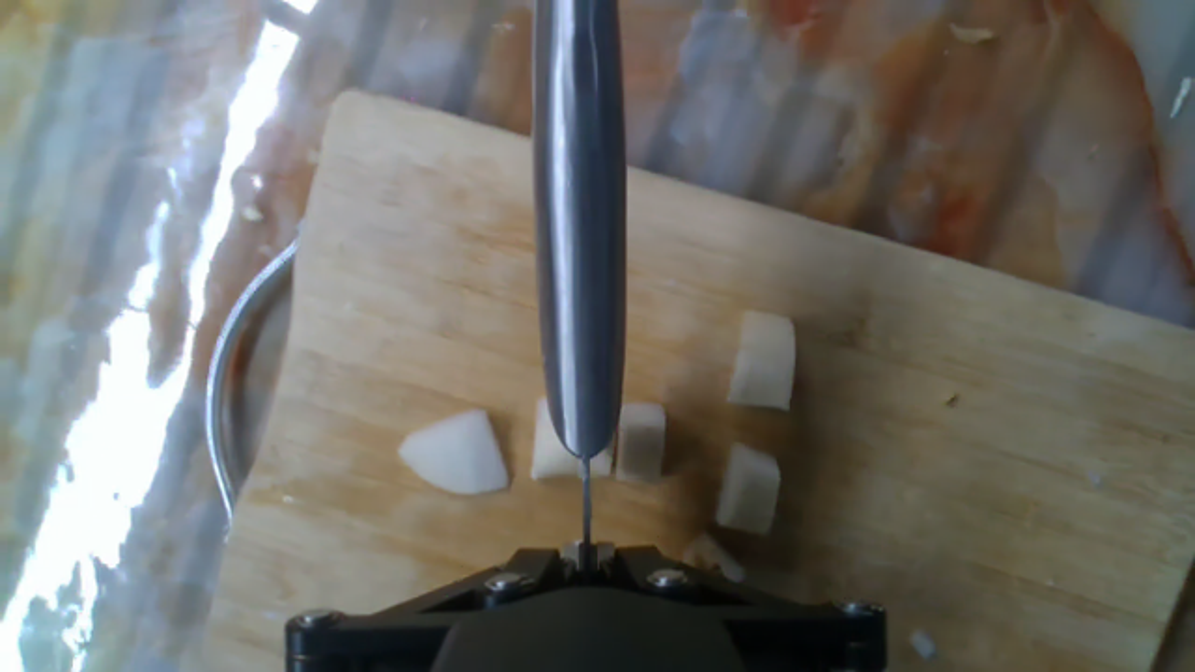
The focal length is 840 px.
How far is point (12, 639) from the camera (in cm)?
36.5
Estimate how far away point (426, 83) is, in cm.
32.2
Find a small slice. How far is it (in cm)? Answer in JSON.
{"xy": [749, 495], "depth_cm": 28.9}
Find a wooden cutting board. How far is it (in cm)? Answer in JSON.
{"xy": [981, 441], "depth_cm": 29.2}
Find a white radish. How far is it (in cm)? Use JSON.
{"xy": [450, 454], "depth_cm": 31.2}
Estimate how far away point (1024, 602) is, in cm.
29.5
